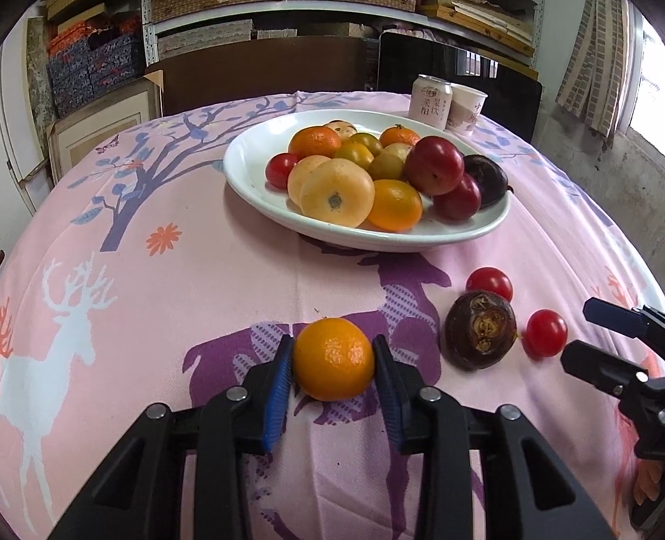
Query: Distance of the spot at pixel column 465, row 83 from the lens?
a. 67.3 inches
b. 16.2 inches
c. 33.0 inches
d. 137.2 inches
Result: a
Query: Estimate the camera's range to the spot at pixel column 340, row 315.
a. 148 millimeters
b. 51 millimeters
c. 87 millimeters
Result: a
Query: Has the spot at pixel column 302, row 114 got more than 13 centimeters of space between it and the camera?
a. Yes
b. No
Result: a
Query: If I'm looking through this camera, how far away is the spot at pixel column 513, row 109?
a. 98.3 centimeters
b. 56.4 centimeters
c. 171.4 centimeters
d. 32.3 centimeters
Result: a
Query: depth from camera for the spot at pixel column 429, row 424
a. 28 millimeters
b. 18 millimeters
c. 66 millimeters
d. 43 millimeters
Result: c
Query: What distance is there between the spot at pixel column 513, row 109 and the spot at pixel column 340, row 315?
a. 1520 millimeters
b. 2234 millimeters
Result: a
